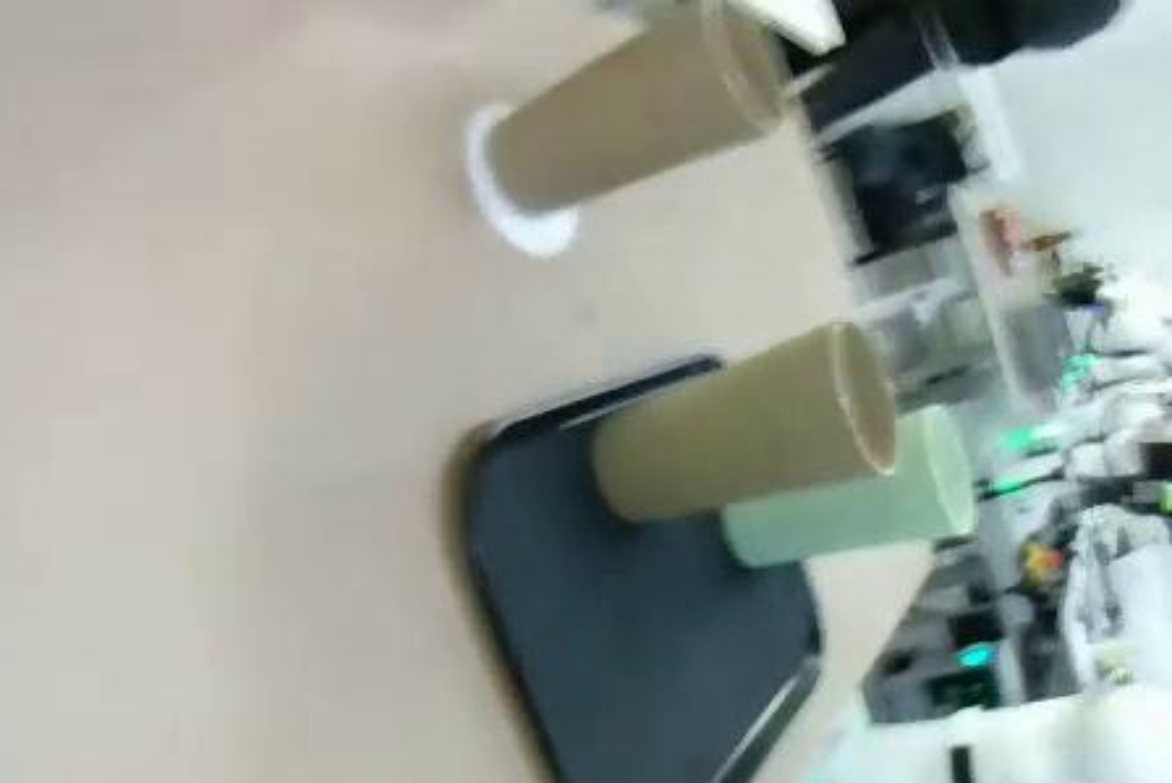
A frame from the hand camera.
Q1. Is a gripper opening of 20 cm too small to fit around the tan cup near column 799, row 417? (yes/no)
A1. No

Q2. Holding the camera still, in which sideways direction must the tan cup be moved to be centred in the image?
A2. Left

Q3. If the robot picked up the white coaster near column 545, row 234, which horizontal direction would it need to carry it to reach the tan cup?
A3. Right

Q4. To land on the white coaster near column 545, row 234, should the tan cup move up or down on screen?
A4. Up

